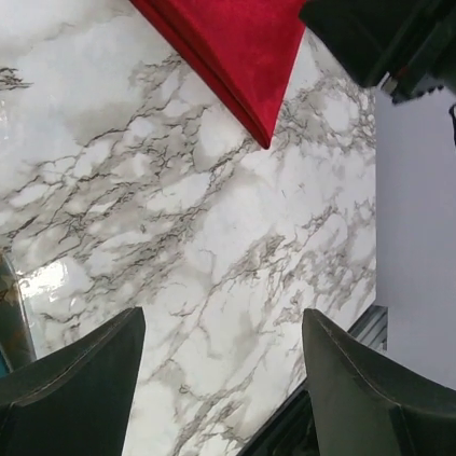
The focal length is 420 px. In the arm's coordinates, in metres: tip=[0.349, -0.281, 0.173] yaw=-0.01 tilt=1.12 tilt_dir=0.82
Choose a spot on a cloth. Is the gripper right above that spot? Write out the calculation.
Cloth: pixel (240, 43)
Spot straight below the gripper: (10, 274)
Offset right in the picture ≈ 0.205 m
Offset up in the picture ≈ 0.178 m
Picture right, in the arm's axes = (cos(yaw), sin(yaw)) = (cos(-0.01), sin(-0.01)) = (1.000, -0.010)
Picture up, in the arm's axes = (-sin(yaw), cos(yaw)) = (0.010, 1.000)
Move = offset right × picture right + offset up × picture up = 0.205 × (1.000, -0.010) + 0.178 × (0.010, 1.000) = (0.207, 0.176) m
Goal = tip + move = (0.349, -0.281) + (0.207, 0.176) = (0.556, -0.105) m
Length of the move = √(0.207² + 0.176²) = 0.272 m
Lined up (within 0.02 m)? 0.272 ≥ 0.02, so no
